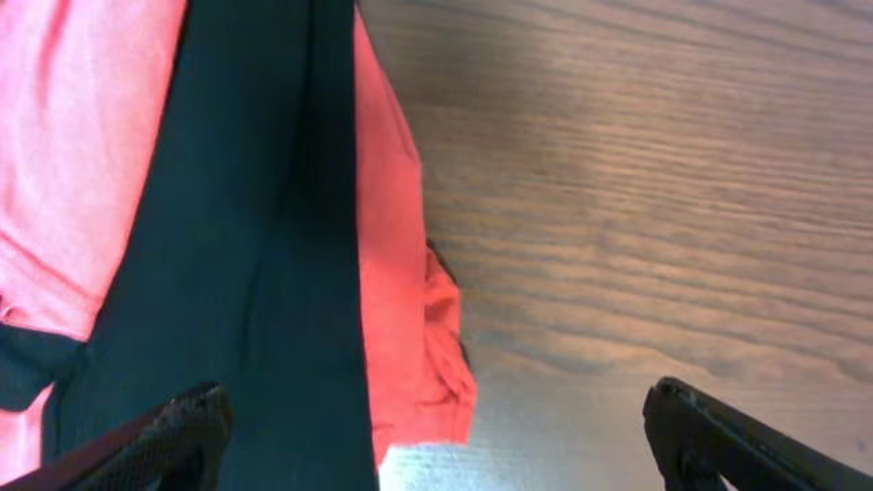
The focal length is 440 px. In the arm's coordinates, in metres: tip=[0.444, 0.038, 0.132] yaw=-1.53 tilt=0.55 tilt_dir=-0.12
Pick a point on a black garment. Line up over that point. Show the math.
Black garment: at (232, 311)
Where the gripper would land: (414, 336)
Error right in the image ≈ -0.085 m
Error up in the image ≈ 0.012 m
Image right, in the arm's axes = (cos(yaw), sin(yaw)) = (cos(-1.53), sin(-1.53)) = (0.041, -0.999)
Image up, in the arm's axes = (-sin(yaw), cos(yaw)) = (0.999, 0.041)
Move = error right × image right + error up × image up = -0.085 × (0.041, -0.999) + 0.012 × (0.999, 0.041) = (0.009, 0.085) m
Target = tip + move = (0.444, 0.038) + (0.009, 0.085) = (0.453, 0.123) m
Distance to move = √(0.009² + 0.085²) = 0.085 m
Already lined up (within 0.02 m)? 0.085 ≥ 0.02, so no
